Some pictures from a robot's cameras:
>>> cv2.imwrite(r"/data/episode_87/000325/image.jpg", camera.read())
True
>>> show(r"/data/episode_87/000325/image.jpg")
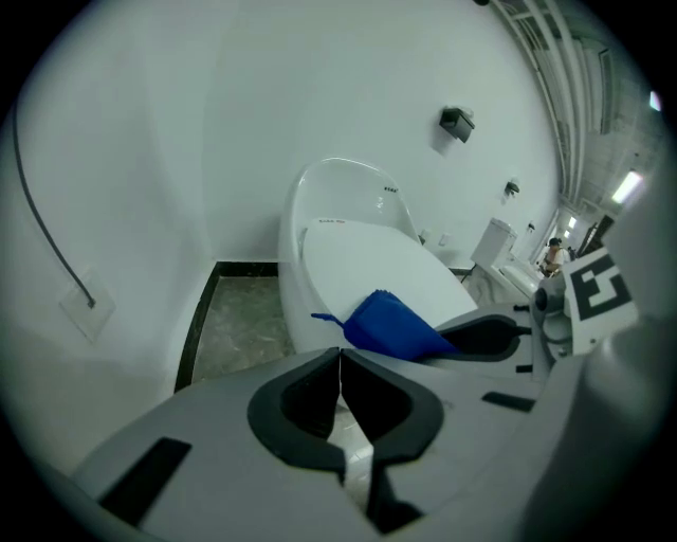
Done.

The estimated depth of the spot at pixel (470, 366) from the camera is 86 mm.
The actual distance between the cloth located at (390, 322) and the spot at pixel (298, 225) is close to 285 mm.
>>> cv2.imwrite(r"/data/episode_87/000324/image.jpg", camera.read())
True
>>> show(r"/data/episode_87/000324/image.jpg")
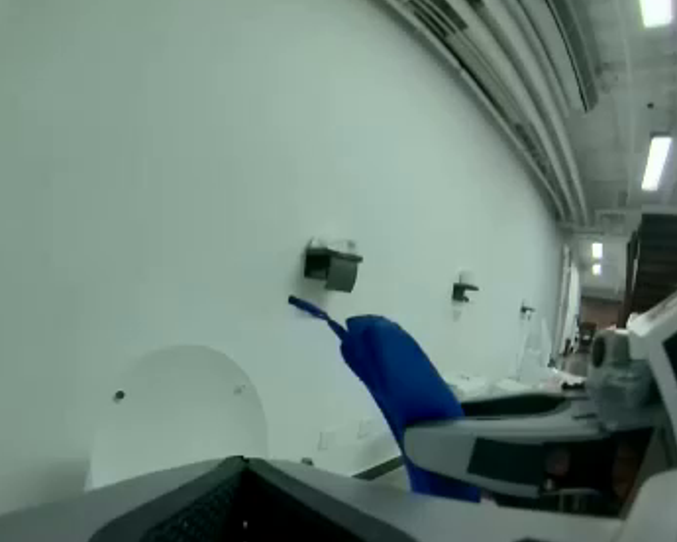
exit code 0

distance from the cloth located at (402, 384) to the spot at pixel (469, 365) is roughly 2145 mm
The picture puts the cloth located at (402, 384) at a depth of 159 mm.
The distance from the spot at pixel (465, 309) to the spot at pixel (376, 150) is 1162 mm.
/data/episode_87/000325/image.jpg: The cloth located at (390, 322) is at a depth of 137 mm.
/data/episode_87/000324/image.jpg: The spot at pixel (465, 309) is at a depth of 1921 mm.
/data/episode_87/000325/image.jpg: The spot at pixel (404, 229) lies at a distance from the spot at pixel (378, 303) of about 439 mm.
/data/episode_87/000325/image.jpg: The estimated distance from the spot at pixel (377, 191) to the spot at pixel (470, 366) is 501 mm.
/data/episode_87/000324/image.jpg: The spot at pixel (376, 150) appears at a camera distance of 1293 mm.
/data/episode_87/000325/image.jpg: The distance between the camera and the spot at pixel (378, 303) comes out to 150 mm.
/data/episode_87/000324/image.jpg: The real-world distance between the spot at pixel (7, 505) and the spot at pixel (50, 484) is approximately 167 mm.
